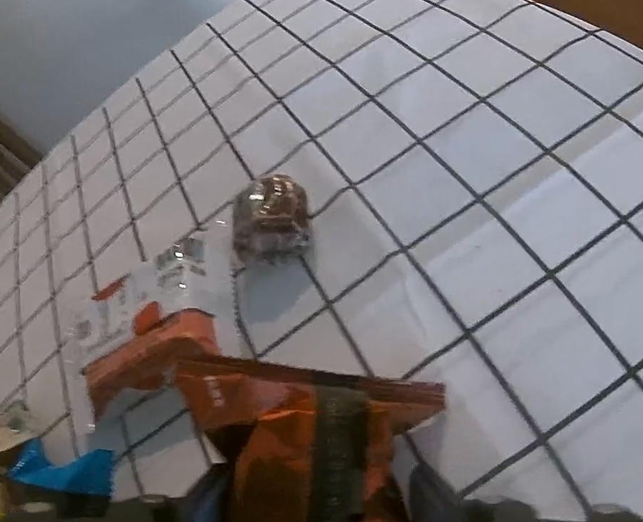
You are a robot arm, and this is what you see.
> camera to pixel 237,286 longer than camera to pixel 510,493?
yes
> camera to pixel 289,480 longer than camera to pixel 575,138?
no
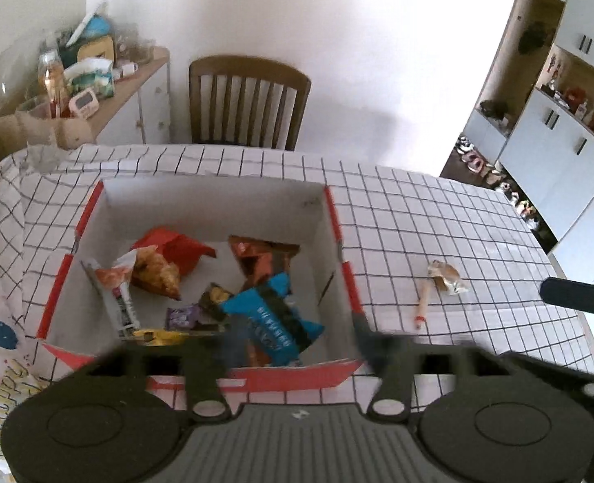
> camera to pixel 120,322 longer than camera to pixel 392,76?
no
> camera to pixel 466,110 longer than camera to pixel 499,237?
yes
